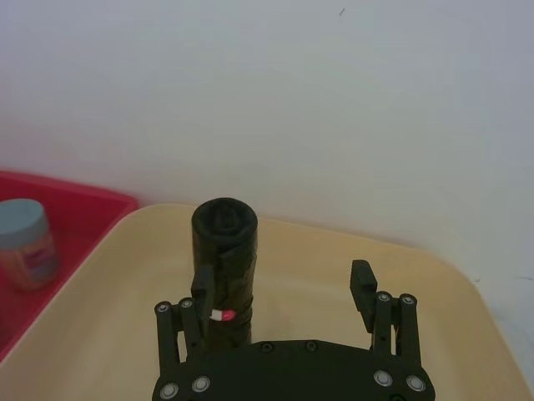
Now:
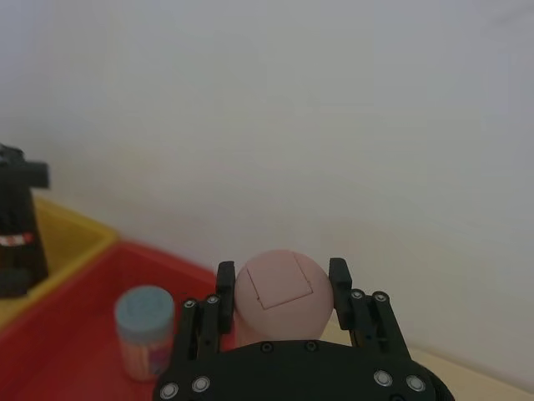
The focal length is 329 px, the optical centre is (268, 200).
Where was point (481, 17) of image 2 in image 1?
out of view
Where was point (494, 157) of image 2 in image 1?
[290, 19]
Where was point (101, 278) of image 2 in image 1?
out of view
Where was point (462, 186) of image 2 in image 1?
[273, 52]
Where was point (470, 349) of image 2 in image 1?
[320, 211]
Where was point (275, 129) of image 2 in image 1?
[105, 19]
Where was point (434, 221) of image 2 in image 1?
[260, 91]
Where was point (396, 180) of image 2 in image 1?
[220, 55]
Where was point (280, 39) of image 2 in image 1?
out of view
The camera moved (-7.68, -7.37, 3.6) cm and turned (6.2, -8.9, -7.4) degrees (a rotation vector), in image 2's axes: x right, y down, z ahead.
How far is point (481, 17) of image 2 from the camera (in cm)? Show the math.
In image 1: out of view, so can't triangulate
Estimated depth ≈ 18.4 cm
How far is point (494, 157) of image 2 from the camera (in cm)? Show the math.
In image 1: (290, 19)
Lens distortion: small
Without the rotation = (290, 19) rotated by (-6.2, 8.9, 7.4) degrees = (360, 66)
Parallax in x = 360 − 494 = -134 px
Pixels from centre = 360 − 268 = 92 px
Depth = (focal length × move right − pixels from centre × move ahead) / parallax = (329 × (-7.68) − 92 × 3.6) / (-134) = (-2526.72 − 331.2) / (-134) = -2857.92 / (-134) = 21.3 cm
